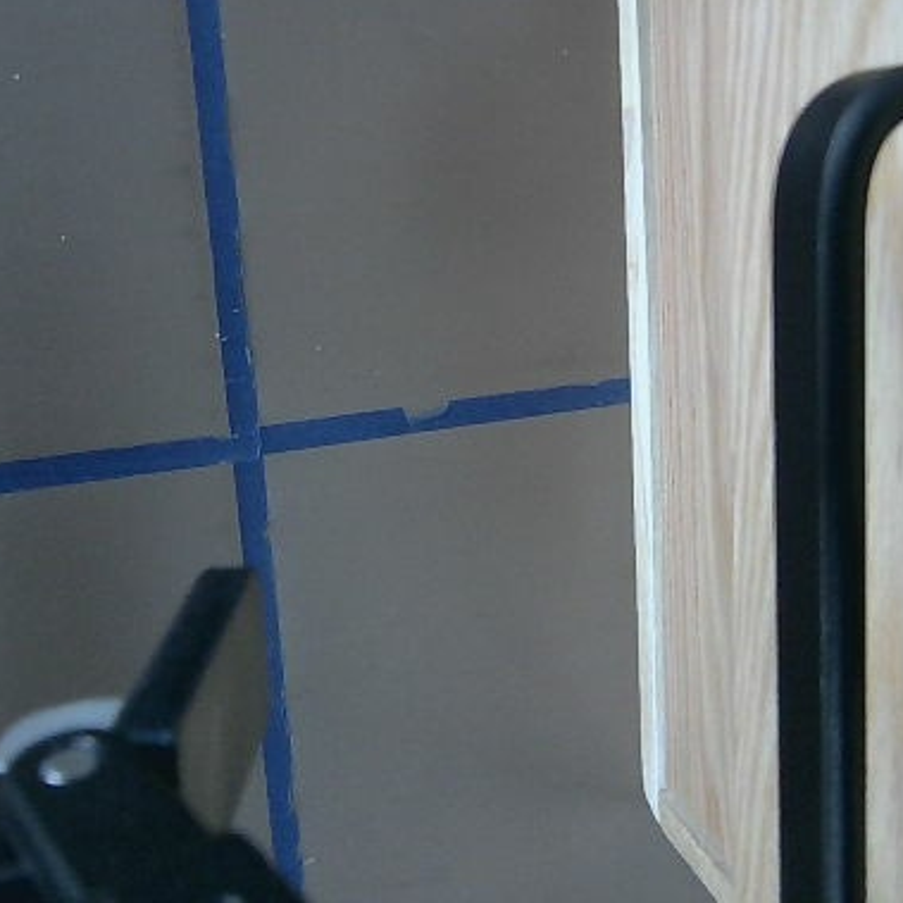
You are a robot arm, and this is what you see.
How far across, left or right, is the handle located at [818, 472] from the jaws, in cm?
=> 2.8 right
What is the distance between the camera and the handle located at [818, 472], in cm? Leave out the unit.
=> 14.4
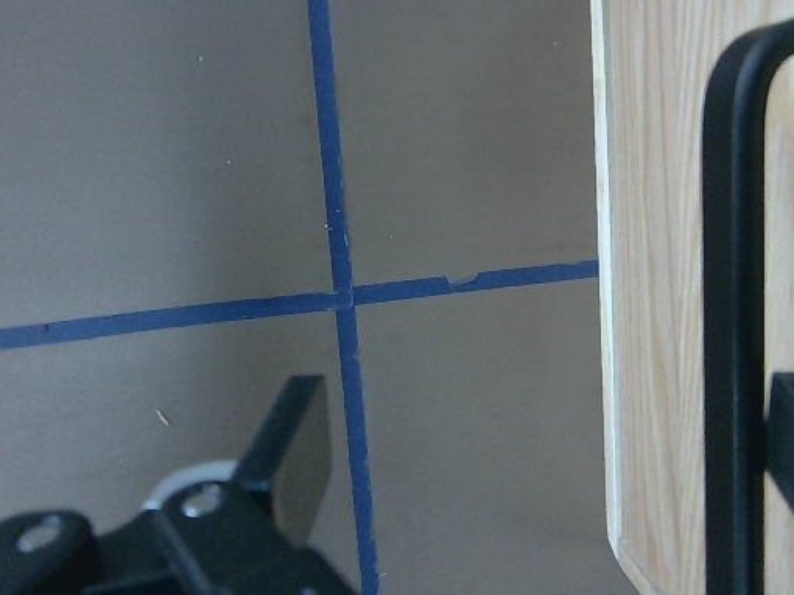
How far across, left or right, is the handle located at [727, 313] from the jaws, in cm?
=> 3.4 right
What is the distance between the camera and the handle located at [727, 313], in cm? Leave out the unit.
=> 14.1
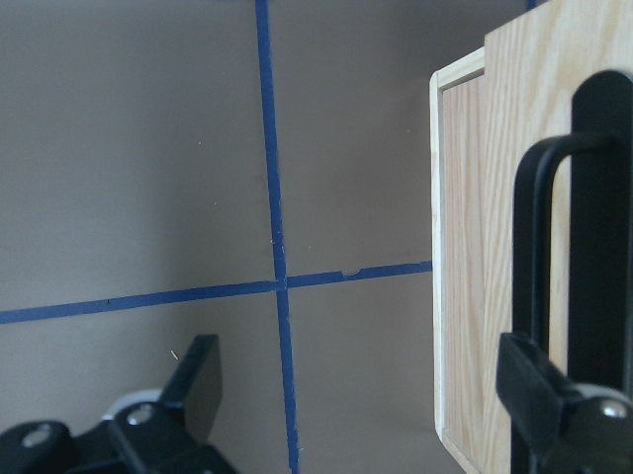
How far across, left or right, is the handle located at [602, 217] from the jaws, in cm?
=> 9.4 right
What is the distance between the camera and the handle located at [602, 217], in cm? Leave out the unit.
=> 17.6
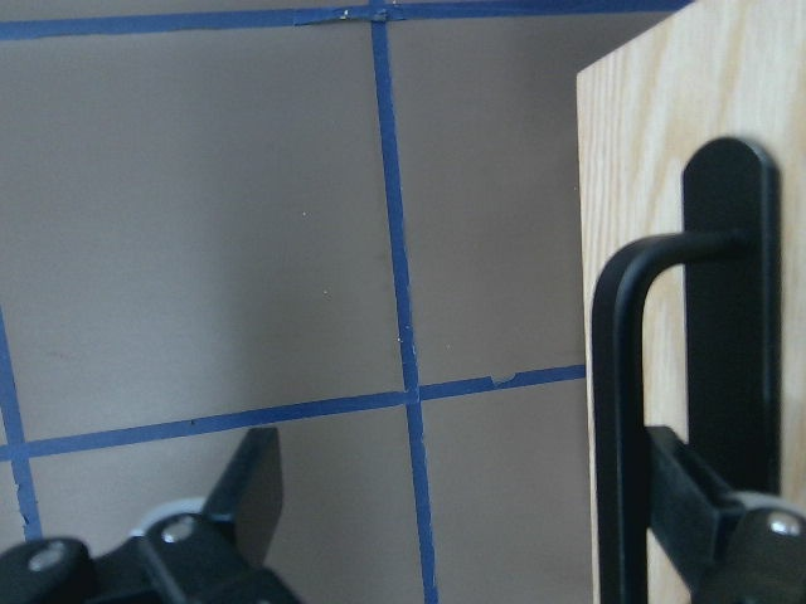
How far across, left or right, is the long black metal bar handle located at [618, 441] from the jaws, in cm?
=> 3.6 right
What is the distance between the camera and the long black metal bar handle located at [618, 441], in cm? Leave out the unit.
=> 13.4
